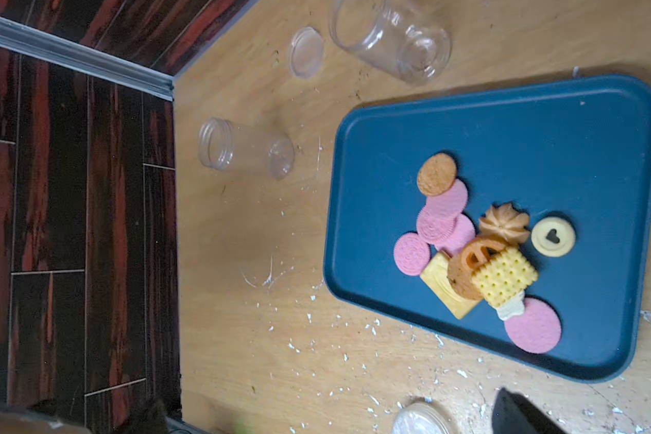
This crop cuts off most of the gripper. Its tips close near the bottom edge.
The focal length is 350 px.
In gripper-forward terms, how far away is the blue tray near (555, 147) from the tips, in inches? Leave out the unit. 8.7
how much do i slide the jaws over and up or down so they're lined up on the blue tray near (555, 147)
[inches] Leave out the unit. Positive means right and down. [+7.4, -0.3]
